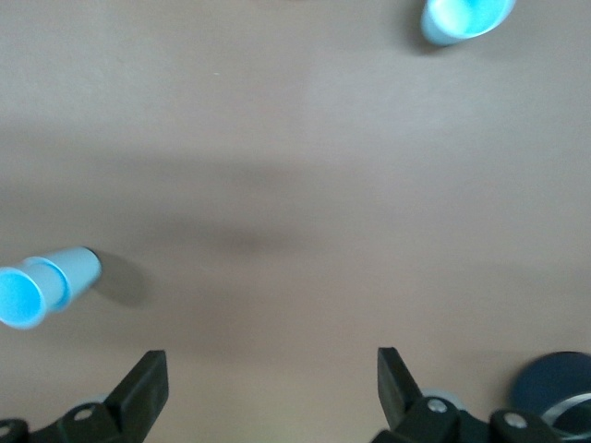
Q1. What's the depth to the sky-blue cup at pixel (x=40, y=286)?
1. 44 centimetres 2. 65 centimetres
A1. 1.

Q2. What side-to-side motion aligns the claw with the sky-blue cup at pixel (x=40, y=286)?
1. right by 31 centimetres 2. left by 31 centimetres
A2. 2.

